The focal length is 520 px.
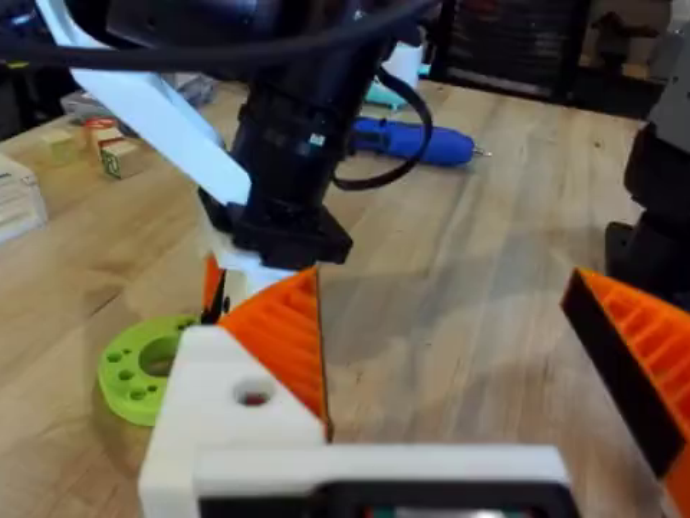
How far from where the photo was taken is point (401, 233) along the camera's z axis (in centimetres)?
53.8

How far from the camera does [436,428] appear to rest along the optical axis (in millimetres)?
348

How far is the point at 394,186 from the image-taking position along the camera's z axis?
0.618 m

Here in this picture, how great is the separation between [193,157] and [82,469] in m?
0.200

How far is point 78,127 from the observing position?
0.681m

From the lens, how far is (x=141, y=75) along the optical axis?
0.209 meters

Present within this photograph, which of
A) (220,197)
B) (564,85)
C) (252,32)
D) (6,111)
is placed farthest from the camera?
(6,111)

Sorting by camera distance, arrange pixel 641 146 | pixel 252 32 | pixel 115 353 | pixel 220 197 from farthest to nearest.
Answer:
pixel 641 146 → pixel 115 353 → pixel 220 197 → pixel 252 32

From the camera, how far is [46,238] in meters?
0.478

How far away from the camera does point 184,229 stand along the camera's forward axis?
50.9cm

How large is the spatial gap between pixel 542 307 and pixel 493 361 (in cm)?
9.1

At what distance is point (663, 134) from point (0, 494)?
1.647 ft

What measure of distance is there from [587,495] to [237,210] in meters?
0.266

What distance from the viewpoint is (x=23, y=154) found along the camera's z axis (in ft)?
1.999

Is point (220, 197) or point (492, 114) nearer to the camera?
point (220, 197)

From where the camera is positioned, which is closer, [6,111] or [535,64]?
[535,64]

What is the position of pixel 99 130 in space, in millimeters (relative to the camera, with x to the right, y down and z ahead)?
(-289, -151, 607)

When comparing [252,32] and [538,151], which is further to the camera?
[538,151]

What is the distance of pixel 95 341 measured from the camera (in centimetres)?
38.1

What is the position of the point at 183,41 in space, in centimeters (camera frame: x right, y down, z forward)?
(-6.9, -9.2, 22.1)

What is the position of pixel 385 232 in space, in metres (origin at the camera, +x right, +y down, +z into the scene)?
(0.042, -0.027, 0.538)

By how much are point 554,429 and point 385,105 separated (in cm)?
60.4

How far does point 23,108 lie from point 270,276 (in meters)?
2.865
